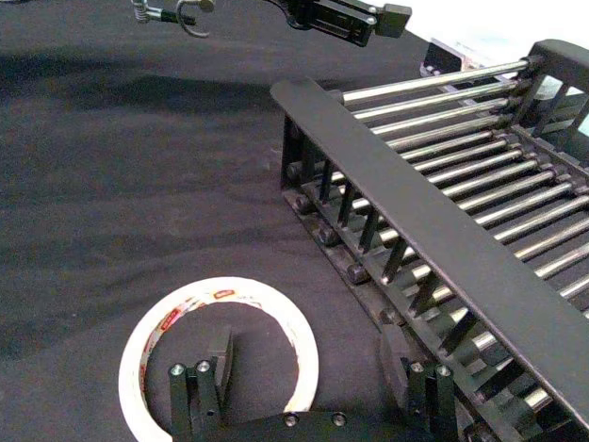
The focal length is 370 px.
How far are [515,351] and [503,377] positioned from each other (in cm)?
4.9

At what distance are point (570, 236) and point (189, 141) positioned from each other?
0.295 meters

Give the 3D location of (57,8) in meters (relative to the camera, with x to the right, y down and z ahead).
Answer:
(-0.350, -0.314, 0.548)

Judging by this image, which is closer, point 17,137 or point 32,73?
point 17,137

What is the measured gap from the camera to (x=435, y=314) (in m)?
0.194

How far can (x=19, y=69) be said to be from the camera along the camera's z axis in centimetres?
39.9

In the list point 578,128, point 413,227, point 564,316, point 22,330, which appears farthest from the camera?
point 578,128

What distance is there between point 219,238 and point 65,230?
0.326ft

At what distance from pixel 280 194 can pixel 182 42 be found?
324mm

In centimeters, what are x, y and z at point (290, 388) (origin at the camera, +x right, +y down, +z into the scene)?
(-0.2, 8.0, 17.6)

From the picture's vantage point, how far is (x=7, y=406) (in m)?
0.162

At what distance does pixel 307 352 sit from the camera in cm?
17.9

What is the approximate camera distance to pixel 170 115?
34.8cm

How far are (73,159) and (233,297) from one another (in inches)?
7.38

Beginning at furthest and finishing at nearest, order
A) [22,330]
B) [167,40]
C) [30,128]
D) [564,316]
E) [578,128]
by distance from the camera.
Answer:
[167,40] → [30,128] → [578,128] → [22,330] → [564,316]

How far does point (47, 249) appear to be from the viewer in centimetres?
22.6

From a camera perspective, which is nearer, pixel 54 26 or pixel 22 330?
pixel 22 330

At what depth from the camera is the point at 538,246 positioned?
235 millimetres

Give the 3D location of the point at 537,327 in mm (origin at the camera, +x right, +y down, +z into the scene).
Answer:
(71, 31, 107)

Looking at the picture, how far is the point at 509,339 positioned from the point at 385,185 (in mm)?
72

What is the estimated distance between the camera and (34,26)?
1.612 ft

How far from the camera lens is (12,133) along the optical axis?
312mm

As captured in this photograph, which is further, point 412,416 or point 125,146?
point 125,146
